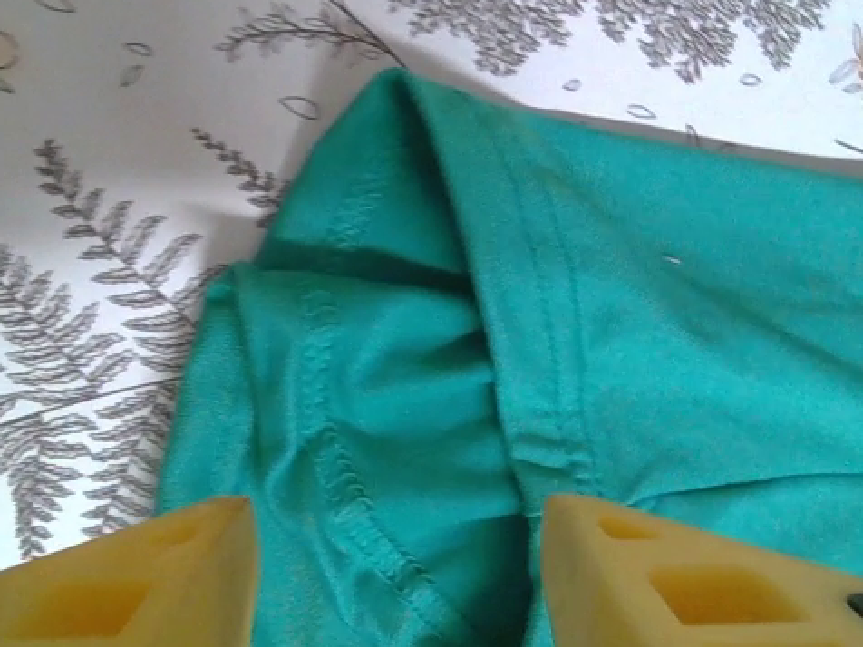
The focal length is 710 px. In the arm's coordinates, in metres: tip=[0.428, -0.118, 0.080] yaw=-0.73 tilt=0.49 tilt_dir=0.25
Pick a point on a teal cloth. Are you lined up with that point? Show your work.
Teal cloth: pixel (495, 307)
Going straight down, the gripper lands at: (321, 424)
Offset right in the image ≈ 0.034 m
Offset up in the image ≈ 0.025 m
Image right, in the arm's axes = (cos(yaw), sin(yaw)) = (cos(-0.73), sin(-0.73)) = (0.745, -0.667)
Image up, in the arm's axes = (-sin(yaw), cos(yaw)) = (0.667, 0.745)
Move = offset right × image right + offset up × image up = 0.034 × (0.745, -0.667) + 0.025 × (0.667, 0.745) = (0.042, -0.004) m
New position = tip + move = (0.428, -0.118) + (0.042, -0.004) = (0.470, -0.122) m
Length of the move = √(0.042² + (-0.004)²) = 0.042 m
Lined up (within 0.02 m)? 0.042 ≥ 0.02, so no
